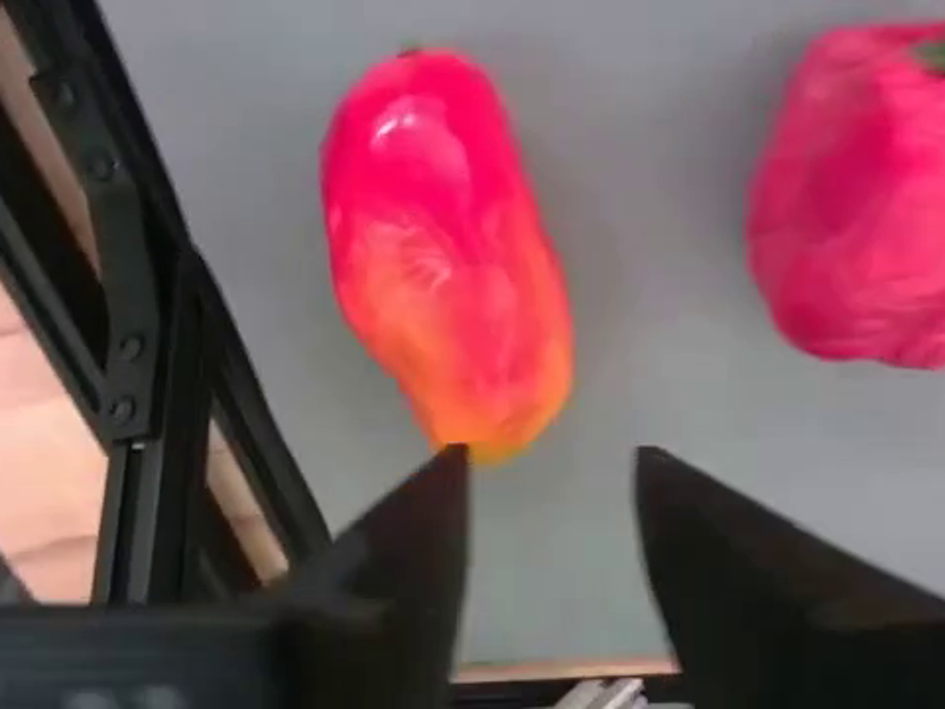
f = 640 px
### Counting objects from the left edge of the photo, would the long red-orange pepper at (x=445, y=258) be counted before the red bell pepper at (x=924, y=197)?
Yes.

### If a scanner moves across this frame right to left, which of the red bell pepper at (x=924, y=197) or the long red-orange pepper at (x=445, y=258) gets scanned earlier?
The red bell pepper.

